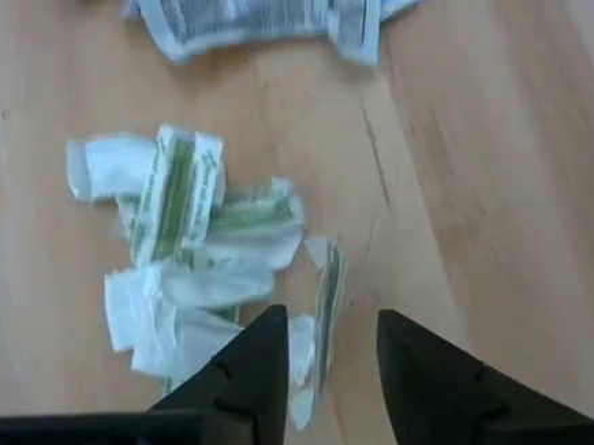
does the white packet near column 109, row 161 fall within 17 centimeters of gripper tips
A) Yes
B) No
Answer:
A
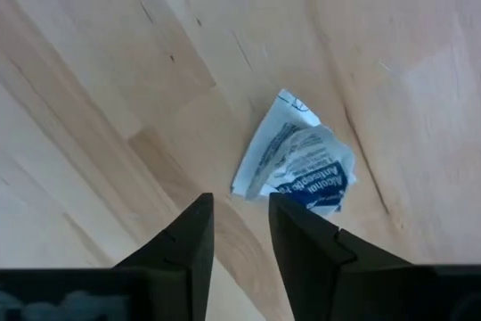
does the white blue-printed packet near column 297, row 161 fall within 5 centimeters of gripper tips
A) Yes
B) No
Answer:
A
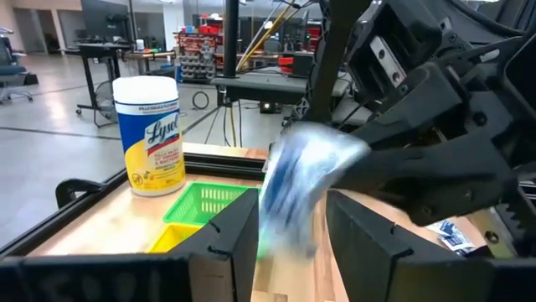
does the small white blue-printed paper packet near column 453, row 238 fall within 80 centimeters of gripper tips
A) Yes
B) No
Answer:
A
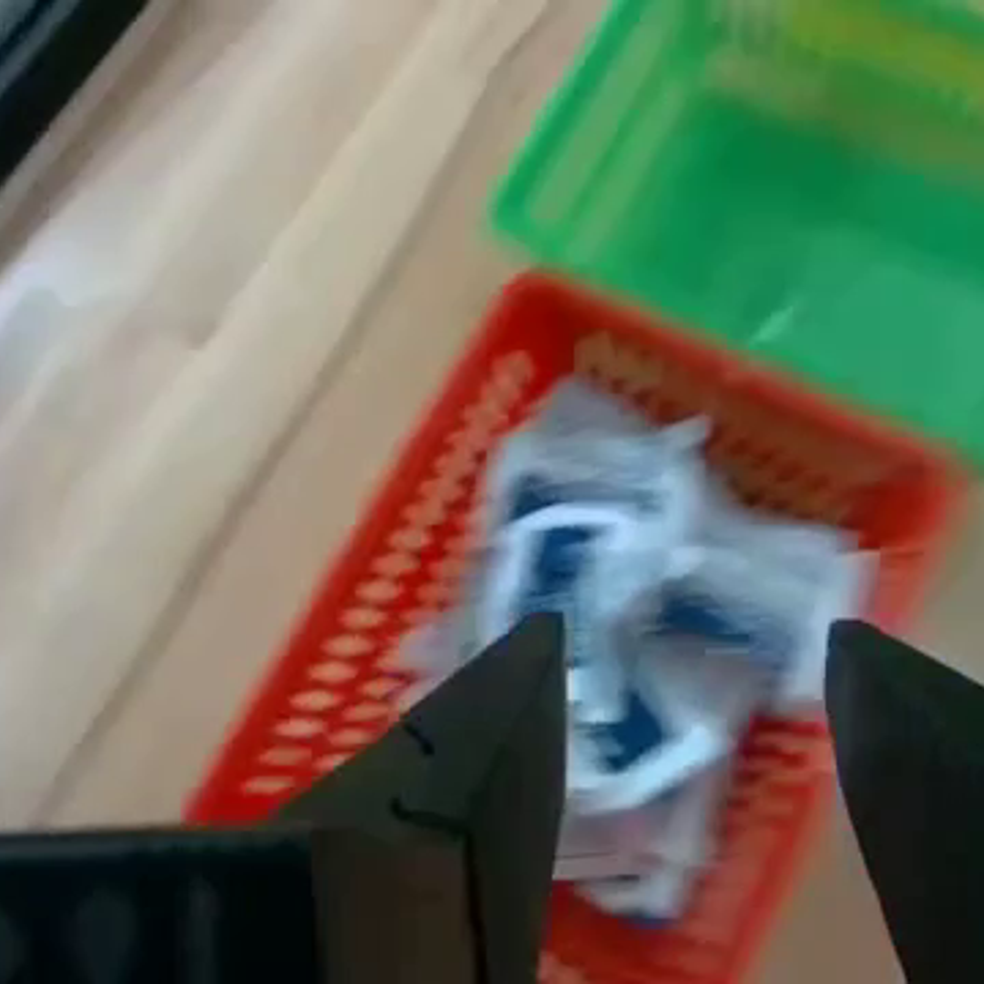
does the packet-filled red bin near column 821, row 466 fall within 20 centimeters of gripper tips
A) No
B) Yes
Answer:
B
